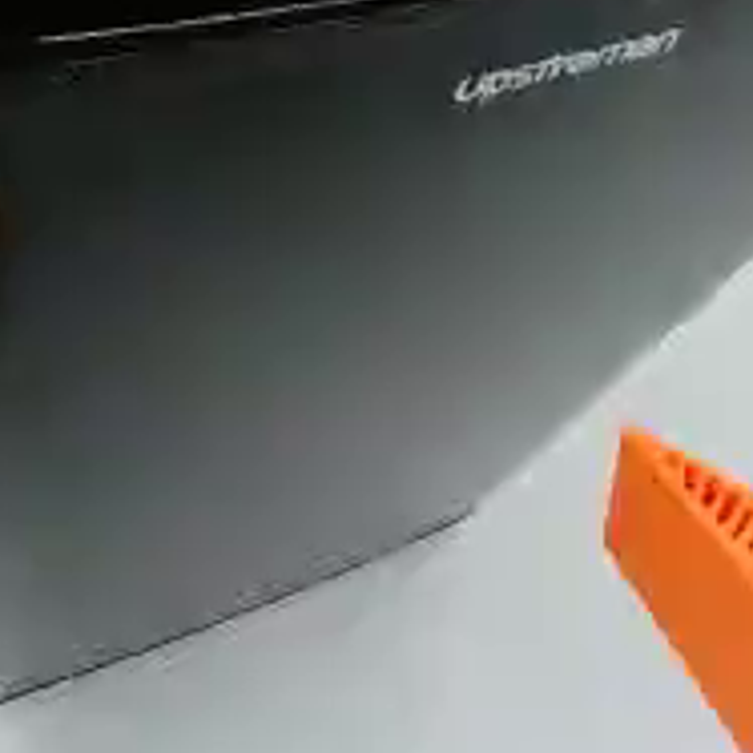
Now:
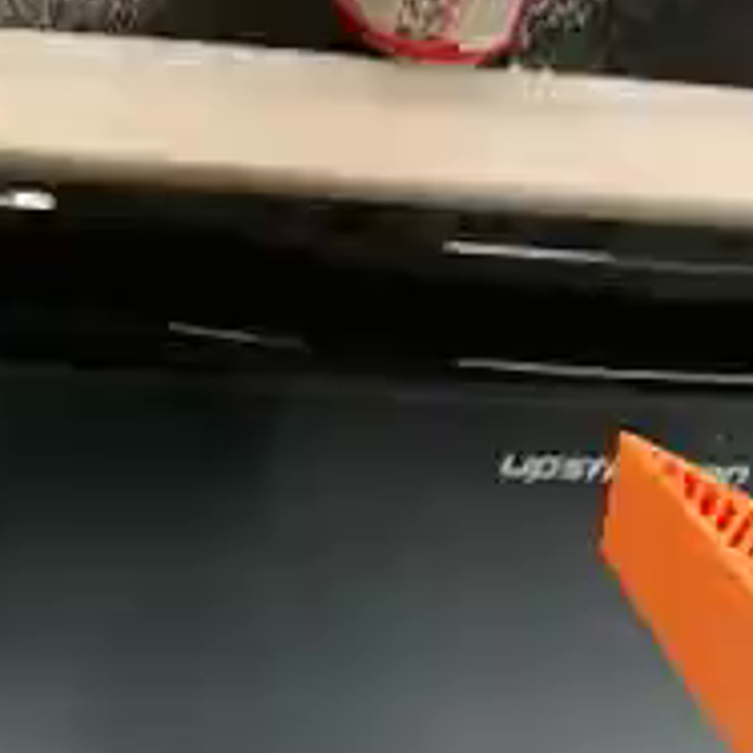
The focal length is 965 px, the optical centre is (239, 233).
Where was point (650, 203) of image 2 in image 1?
out of view
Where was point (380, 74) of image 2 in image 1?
out of view
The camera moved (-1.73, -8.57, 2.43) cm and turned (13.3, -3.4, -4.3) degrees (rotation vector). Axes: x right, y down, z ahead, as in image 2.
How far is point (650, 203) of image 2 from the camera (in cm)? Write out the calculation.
Same point in image 1: out of view, so can't triangulate
Estimated depth ≈ 25.0 cm
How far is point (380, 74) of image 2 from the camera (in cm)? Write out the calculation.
Same point in image 1: out of view, so can't triangulate
Estimated depth ≈ 27.6 cm
